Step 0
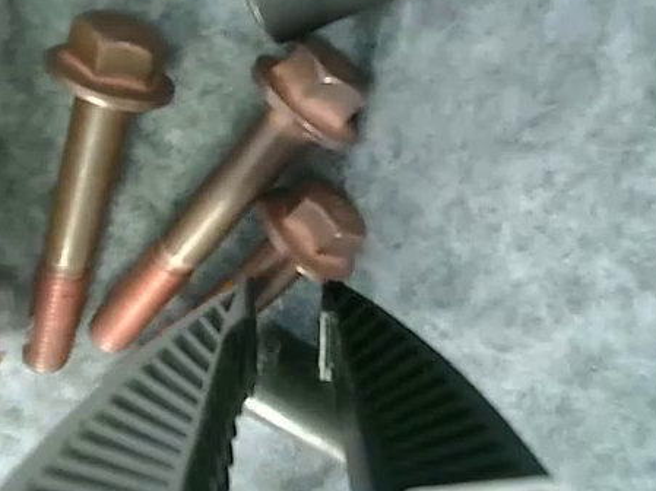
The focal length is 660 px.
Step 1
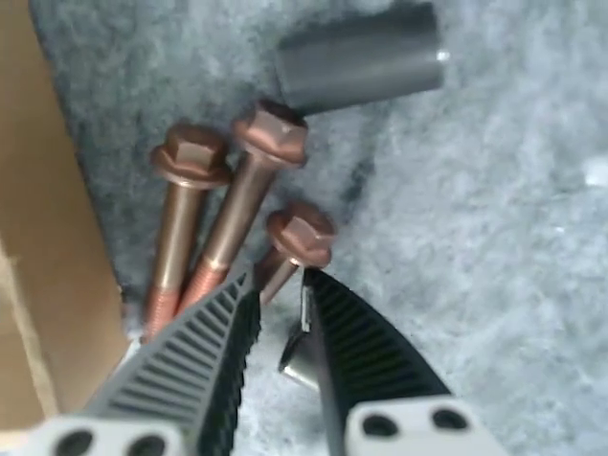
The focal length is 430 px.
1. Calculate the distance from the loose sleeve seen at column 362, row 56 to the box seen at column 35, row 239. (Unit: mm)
92
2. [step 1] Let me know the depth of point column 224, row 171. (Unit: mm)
121
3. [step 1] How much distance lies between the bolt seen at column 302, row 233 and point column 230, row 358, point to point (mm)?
41
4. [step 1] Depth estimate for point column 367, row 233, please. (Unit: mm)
133
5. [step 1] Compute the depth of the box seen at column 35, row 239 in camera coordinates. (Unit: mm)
107
